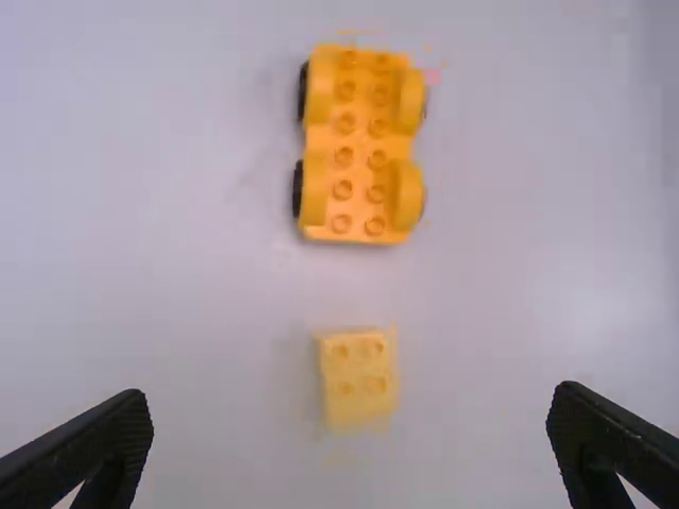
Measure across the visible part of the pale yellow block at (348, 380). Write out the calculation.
Physical size ~ 3.5 cm
Endpoints: (320, 383), (397, 377)
Size in the image = sqrt((397 - 320)**2 + (383 - 377)**2) = 77 px
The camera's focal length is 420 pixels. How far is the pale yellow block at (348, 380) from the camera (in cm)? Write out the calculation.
Distance from the camera = focal length * physical size / size in the image = 420 * 3.5 / 77 = 19.1 cm
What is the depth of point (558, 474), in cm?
22.6
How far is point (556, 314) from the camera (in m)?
0.23
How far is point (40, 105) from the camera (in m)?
0.19
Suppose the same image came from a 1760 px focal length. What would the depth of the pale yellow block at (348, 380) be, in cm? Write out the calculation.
Distance from the camera = focal length * physical size / size in the image = 1760 * 3.5 / 77 = 80.0 cm
